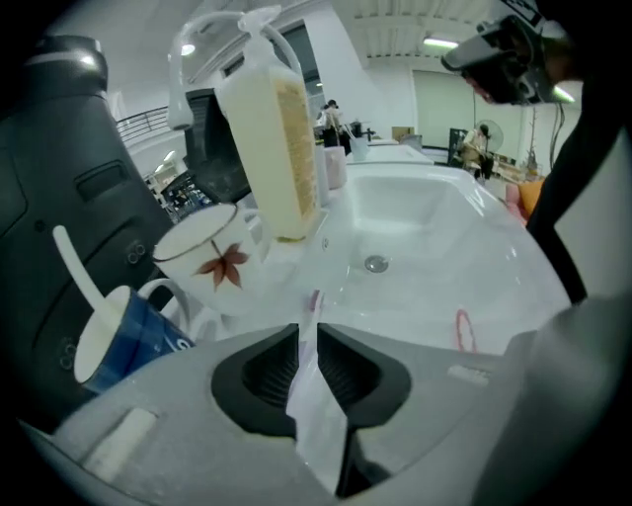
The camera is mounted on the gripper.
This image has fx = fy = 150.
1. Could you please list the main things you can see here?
I can see a white sink, a white mug with a red leaf design, a blue and white mug, a bottle of pale yellow liquid and a gripper holding something whitish.
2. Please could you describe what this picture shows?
A gripper holds a thin, whitish item in front of a white sink, with two mugs and a pump bottle to the left and people in the background of a large room.
3. Estimate the real-world distance between the surface at (361, 268) and the white mug located at (212, 261).
~0.328 m
4. farther from camera: the surface at (435, 313) than the white mug located at (212, 261)?
yep
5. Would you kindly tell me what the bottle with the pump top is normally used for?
A pump bottle is normally used for dispensing a liquid, such as soap, a little at a time.
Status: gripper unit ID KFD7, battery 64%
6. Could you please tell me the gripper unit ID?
The gripper unit ID is KFD7.
7. What distance is the surface at (342, 301) from the camera at?
~0.298 m
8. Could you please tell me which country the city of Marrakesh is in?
Morocco
9. Checking: how far is the surface at (315, 228) from my camera right now?
~0.241 m
